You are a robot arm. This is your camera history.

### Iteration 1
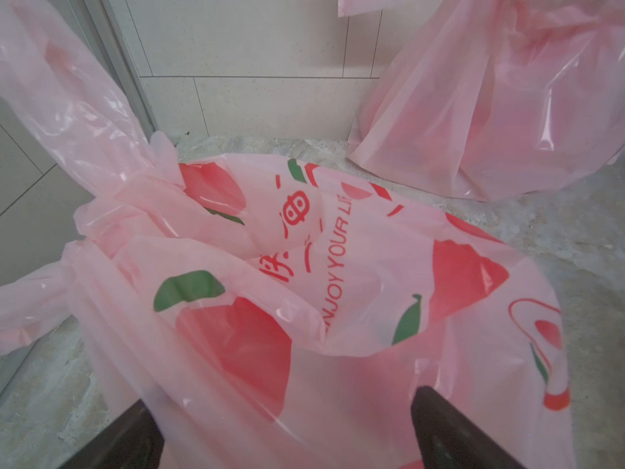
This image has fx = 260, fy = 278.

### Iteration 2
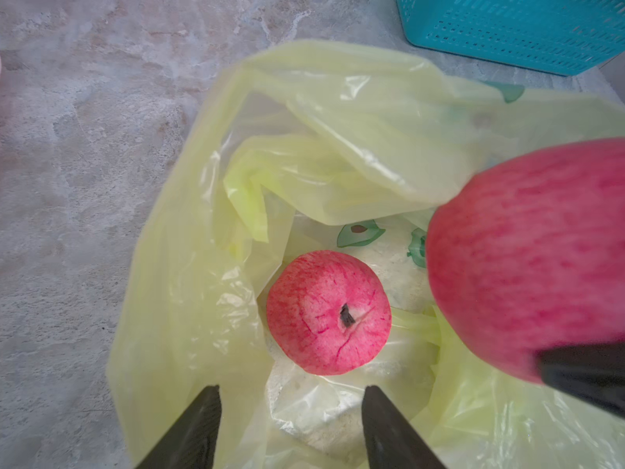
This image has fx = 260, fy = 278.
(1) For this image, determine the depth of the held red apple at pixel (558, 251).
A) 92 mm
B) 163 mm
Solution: A
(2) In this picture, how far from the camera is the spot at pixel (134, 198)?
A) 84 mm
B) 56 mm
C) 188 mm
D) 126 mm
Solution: C
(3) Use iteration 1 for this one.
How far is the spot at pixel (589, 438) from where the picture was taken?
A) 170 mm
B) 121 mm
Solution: A
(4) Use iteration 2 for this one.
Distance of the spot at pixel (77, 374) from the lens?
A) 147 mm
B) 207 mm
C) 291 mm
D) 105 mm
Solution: A
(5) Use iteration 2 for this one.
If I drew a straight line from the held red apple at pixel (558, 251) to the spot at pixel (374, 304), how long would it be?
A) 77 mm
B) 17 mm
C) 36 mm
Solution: A
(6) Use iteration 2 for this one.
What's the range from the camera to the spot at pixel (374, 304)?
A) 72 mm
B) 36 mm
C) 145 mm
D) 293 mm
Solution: C
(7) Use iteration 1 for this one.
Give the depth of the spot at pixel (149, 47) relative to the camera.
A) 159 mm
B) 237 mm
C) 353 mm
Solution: C
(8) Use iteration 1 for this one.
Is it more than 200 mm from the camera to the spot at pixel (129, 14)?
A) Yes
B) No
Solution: A
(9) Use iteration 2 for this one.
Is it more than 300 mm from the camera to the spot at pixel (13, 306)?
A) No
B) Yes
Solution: A
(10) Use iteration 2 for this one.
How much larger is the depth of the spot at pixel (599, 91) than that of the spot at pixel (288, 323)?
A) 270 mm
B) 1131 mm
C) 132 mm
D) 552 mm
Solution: A
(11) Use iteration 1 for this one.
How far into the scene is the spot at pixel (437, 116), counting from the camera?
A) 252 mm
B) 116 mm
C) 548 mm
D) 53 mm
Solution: A
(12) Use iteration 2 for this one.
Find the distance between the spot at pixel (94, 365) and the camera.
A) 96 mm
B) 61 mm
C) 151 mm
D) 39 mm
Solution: C
